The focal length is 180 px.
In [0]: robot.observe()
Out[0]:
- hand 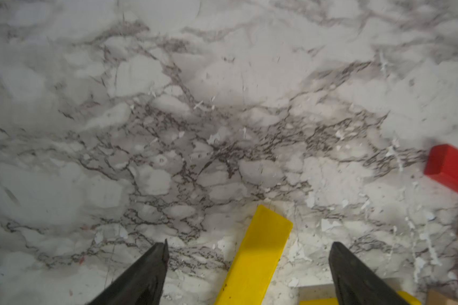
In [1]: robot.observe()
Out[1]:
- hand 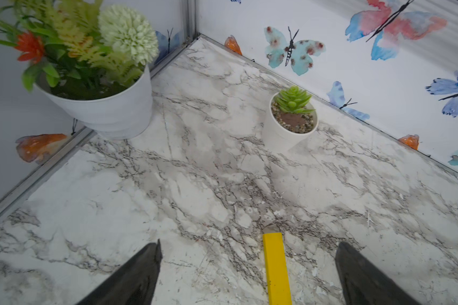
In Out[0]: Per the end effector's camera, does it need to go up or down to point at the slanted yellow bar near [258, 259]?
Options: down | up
down
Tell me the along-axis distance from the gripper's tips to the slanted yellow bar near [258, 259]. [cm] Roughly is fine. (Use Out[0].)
2 cm.
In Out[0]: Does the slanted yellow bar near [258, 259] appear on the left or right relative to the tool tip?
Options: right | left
right
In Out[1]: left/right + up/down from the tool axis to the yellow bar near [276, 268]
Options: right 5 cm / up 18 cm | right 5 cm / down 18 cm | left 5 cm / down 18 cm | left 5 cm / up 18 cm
right 5 cm / down 18 cm
